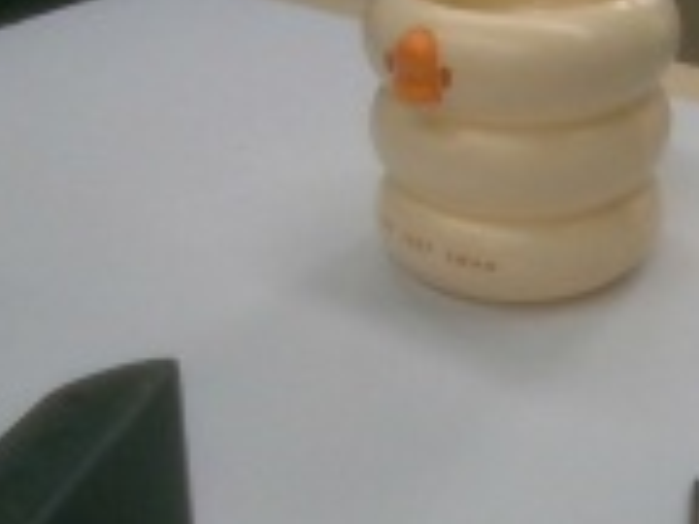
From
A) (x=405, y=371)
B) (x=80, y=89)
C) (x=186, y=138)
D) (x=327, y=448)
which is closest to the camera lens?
(x=327, y=448)

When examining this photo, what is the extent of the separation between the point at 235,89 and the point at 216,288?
0.186 metres

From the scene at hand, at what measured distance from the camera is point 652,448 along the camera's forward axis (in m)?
0.292

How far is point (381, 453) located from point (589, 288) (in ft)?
0.357

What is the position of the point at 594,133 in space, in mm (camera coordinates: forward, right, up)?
(327, 77, 40)

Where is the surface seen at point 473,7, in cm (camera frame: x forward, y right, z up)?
(38.8, 4.6, 9.2)

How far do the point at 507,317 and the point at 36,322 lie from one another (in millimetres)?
160

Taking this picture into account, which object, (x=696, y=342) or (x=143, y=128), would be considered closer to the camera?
(x=696, y=342)

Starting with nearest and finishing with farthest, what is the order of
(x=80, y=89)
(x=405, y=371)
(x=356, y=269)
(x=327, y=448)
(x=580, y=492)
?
(x=580, y=492) < (x=327, y=448) < (x=405, y=371) < (x=356, y=269) < (x=80, y=89)

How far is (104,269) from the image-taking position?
0.403m

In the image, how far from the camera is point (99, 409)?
0.291 feet

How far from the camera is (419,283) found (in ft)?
1.244

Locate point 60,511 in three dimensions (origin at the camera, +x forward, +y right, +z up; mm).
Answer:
(74, -20, -17)

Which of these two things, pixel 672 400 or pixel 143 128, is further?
pixel 143 128

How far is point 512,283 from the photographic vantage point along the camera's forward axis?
1.145 ft

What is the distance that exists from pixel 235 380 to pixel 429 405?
63mm

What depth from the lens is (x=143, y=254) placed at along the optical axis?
1.348 ft

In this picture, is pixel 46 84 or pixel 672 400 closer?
pixel 672 400

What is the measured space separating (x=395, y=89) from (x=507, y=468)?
12.2cm

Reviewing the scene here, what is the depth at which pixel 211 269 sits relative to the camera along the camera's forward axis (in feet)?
1.307

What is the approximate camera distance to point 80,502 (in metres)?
0.077

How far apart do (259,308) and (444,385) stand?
7.9 cm

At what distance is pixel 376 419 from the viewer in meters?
0.314
